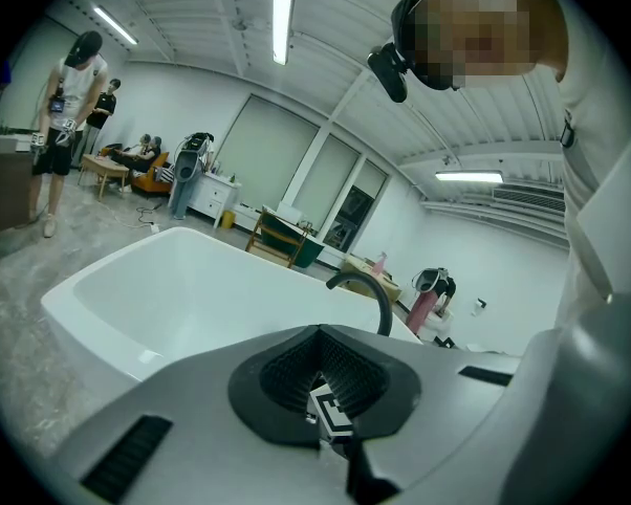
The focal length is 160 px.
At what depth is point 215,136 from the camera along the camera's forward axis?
7.294 feet

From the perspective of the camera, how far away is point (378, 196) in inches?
127.61

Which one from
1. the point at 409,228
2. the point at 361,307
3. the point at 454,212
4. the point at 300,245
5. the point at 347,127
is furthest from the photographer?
the point at 409,228

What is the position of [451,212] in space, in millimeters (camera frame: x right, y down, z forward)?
(3111, -924, 2920)

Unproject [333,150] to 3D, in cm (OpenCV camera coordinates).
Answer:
(36.4, -202.4, 279.8)

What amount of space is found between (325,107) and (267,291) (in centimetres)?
314.2

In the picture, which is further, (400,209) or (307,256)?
(400,209)

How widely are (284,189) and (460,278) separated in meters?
3.867

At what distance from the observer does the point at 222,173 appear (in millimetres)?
2500

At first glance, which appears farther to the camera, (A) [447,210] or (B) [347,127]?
(A) [447,210]

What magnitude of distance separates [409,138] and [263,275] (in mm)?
2974

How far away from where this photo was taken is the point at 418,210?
3.470m

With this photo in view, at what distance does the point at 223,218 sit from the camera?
8.085ft

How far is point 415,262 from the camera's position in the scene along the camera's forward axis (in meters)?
3.502

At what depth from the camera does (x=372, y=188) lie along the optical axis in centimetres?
320.9

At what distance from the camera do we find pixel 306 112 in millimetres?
2408

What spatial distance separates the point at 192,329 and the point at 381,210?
360.3 centimetres

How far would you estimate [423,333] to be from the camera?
6.967 feet

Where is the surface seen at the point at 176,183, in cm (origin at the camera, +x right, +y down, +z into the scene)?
(-195.7, -97.0, 169.8)

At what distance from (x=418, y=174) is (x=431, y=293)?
99.40 inches

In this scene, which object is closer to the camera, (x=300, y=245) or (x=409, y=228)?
(x=300, y=245)

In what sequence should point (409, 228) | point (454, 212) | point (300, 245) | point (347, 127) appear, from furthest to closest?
point (409, 228) > point (454, 212) > point (347, 127) > point (300, 245)

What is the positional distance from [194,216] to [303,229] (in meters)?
1.872
